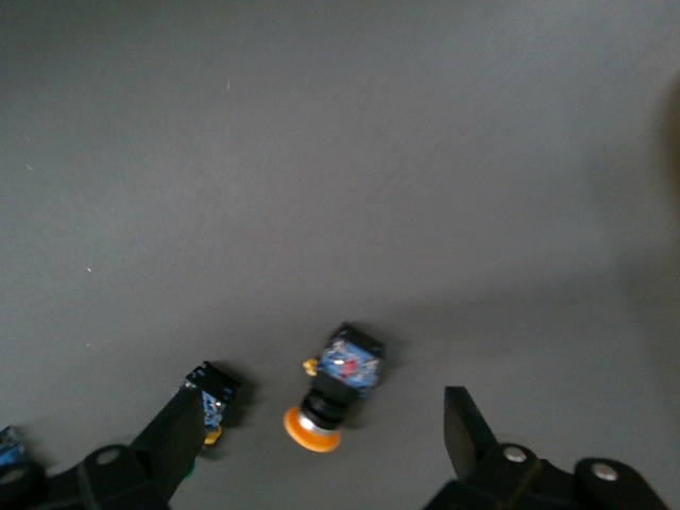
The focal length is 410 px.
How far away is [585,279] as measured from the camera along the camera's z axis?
0.251 m

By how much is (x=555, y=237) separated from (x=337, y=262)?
0.135 metres

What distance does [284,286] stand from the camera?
0.278 m

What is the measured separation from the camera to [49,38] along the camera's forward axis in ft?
0.877

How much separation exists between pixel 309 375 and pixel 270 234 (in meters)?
0.102

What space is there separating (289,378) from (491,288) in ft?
0.494

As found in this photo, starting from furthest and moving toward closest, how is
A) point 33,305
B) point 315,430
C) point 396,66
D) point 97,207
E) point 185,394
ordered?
point 33,305, point 97,207, point 315,430, point 396,66, point 185,394

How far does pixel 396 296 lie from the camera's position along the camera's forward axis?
269mm

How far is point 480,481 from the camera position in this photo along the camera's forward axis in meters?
0.091

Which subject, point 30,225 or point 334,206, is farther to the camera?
point 30,225

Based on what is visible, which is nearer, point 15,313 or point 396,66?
point 396,66

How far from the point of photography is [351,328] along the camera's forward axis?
27.3 centimetres

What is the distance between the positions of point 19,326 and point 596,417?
0.420 m

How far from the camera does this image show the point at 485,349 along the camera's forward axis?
26.8 cm

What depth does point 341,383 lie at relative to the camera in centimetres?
25.7

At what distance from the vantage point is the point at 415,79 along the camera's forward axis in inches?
9.54

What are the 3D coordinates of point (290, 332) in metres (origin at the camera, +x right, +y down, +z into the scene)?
(-0.036, 0.052, 0.284)

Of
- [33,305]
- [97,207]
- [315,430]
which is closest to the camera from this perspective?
[315,430]

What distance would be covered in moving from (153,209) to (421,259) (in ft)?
0.601

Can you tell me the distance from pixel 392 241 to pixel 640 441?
0.208 meters

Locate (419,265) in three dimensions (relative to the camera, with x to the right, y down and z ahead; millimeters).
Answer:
(49, 5, 263)

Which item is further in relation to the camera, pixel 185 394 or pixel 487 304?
pixel 487 304

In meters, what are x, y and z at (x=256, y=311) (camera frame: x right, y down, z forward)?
(-0.060, 0.038, 0.284)
